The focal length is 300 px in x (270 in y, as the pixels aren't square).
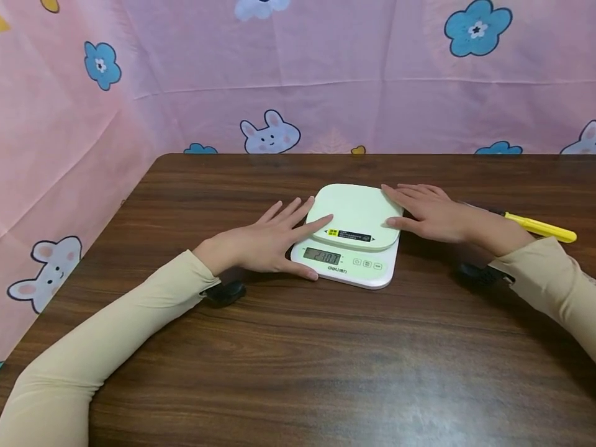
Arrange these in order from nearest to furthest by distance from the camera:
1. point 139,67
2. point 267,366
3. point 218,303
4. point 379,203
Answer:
point 267,366 < point 218,303 < point 379,203 < point 139,67

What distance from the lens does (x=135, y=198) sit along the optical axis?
59.0 centimetres

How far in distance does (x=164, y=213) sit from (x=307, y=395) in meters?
0.415

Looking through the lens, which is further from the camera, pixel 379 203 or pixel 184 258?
pixel 379 203

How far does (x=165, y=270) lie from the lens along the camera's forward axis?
1.138 ft

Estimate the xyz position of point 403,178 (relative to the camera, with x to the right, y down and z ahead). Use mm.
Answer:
(205, -97, 590)

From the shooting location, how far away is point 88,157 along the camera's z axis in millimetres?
474

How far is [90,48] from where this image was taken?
0.475m

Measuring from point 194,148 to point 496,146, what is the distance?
25.26 inches

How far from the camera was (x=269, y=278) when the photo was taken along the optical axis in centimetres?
43.6

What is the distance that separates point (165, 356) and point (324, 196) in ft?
1.132

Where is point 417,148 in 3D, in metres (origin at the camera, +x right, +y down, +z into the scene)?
(0.244, -0.171, 0.624)

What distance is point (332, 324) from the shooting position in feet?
1.261

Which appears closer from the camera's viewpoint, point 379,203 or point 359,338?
point 359,338

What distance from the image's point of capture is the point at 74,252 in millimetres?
468

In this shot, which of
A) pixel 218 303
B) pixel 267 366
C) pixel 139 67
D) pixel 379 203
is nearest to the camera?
pixel 267 366

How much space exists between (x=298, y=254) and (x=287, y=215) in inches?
2.83

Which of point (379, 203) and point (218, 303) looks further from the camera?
point (379, 203)

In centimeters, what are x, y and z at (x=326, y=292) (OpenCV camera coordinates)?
(4.0, 10.7, 41.8)

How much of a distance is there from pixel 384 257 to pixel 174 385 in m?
0.323

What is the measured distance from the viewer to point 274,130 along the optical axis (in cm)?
62.3

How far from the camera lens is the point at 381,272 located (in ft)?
1.385

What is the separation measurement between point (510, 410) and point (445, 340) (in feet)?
0.284
